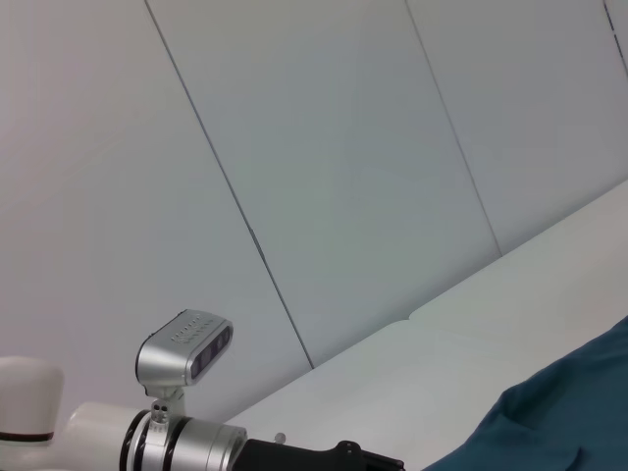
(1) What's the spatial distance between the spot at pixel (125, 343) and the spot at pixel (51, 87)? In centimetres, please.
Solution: 34.4
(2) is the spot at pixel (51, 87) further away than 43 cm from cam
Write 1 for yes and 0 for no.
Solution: 1
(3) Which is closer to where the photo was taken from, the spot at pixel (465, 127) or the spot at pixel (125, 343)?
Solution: spot at pixel (125, 343)
